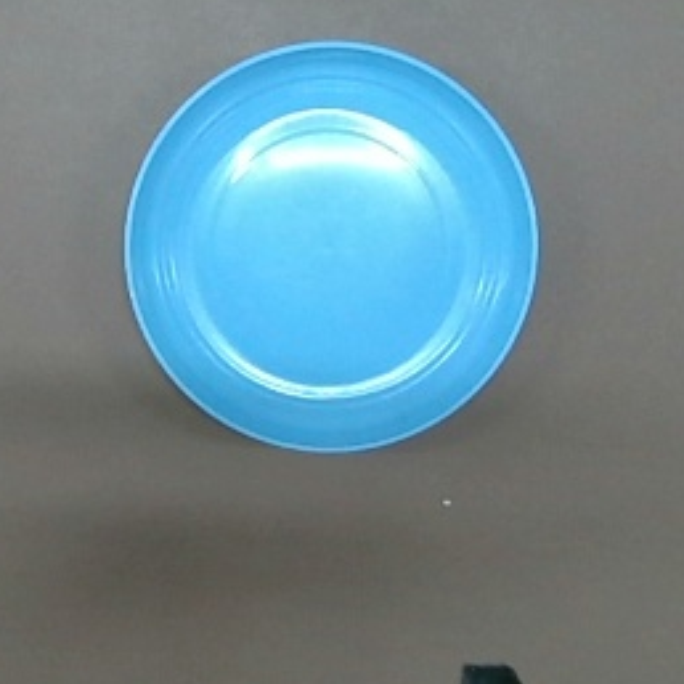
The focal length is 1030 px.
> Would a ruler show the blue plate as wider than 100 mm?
Yes
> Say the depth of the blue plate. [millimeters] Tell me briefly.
Roughly 512 mm.
